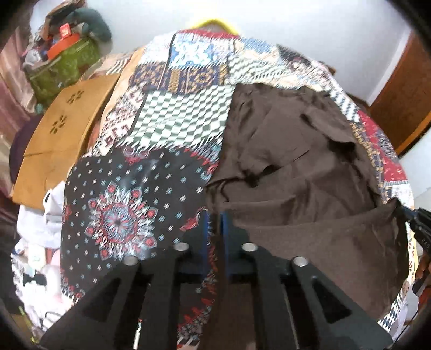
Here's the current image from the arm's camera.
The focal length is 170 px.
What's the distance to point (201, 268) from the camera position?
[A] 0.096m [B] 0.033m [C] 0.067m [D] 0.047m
C
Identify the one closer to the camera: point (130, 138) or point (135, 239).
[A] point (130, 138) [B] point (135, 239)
B
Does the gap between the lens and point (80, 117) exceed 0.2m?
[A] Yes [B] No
A
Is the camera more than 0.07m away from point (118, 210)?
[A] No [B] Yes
B
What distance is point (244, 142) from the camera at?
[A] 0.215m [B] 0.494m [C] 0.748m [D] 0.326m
A
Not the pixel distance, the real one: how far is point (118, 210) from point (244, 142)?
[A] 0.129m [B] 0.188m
B
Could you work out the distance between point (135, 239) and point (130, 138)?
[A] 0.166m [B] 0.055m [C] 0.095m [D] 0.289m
A
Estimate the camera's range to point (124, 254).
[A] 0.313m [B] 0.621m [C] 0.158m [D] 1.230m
C
